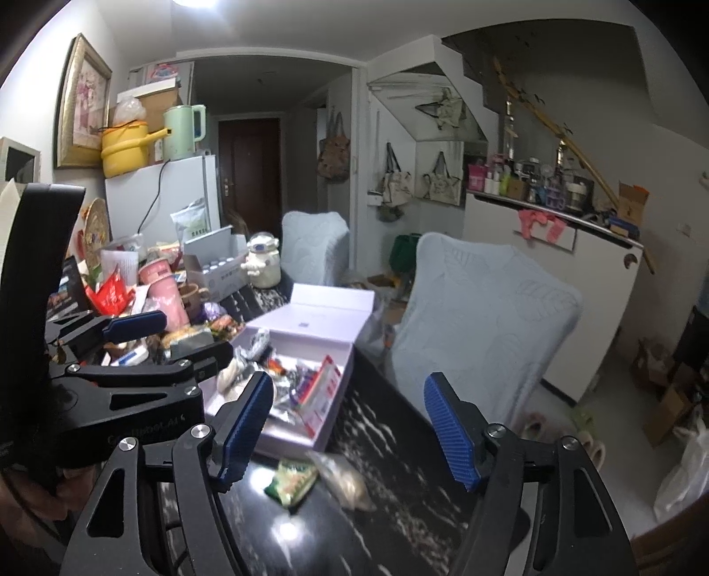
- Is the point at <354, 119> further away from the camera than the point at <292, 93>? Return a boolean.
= false
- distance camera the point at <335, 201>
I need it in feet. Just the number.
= 7.9
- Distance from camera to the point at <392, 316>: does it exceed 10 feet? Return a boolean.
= false
